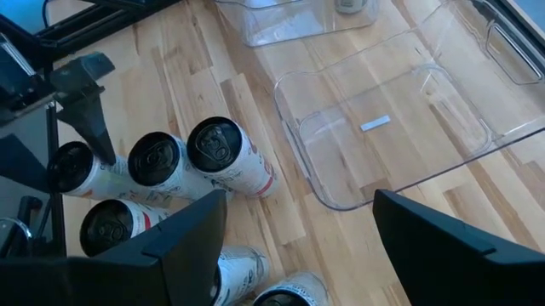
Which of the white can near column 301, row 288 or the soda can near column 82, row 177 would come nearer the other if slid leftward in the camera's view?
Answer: the white can
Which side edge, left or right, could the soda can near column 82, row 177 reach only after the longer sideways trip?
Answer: right
